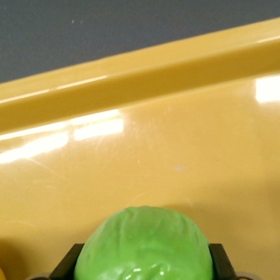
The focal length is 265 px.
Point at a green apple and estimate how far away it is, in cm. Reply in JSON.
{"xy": [143, 266], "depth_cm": 11.1}
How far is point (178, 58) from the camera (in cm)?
16.3
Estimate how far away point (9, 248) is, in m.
0.200
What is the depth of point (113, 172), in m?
0.194
